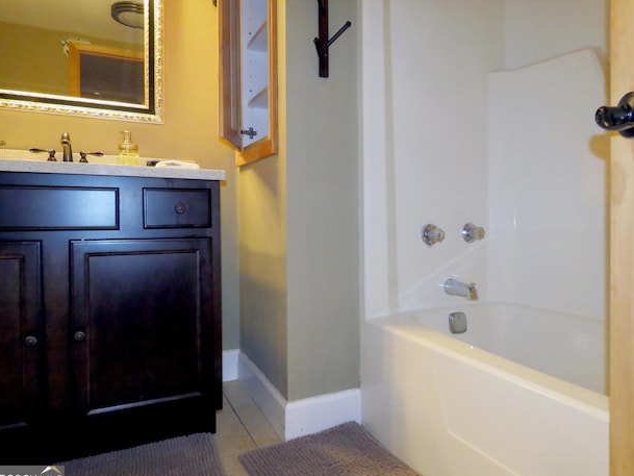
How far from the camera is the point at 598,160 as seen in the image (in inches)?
55.2

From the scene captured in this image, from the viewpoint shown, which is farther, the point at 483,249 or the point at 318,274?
the point at 483,249

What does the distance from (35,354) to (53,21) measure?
1.24 m

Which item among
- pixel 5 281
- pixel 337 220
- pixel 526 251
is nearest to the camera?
pixel 5 281

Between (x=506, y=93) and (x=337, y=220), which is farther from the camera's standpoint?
(x=506, y=93)

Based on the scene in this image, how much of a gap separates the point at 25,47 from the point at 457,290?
6.08 feet

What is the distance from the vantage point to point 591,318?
1386mm

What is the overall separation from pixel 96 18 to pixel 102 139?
0.47 metres

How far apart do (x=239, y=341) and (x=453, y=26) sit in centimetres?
162

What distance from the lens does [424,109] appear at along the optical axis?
1.49 m

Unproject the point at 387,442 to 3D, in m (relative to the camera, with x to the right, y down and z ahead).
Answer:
(0.22, 0.64, 1.25)

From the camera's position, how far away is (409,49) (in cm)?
145

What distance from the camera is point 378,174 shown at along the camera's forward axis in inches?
54.5

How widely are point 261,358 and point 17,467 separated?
2.56ft

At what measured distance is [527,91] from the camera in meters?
1.60

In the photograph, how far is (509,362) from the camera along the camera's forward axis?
935 mm

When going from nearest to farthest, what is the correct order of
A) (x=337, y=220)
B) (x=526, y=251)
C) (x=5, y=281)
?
(x=5, y=281)
(x=337, y=220)
(x=526, y=251)

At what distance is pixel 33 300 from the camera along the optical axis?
43.3 inches

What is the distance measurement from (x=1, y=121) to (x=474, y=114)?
180 cm

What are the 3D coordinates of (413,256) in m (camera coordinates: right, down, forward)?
(0.36, 0.07, 1.47)

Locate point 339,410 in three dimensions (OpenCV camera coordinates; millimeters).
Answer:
(80, 600, 1379)

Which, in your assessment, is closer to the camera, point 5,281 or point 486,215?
point 5,281

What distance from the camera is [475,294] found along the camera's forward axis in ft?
4.82
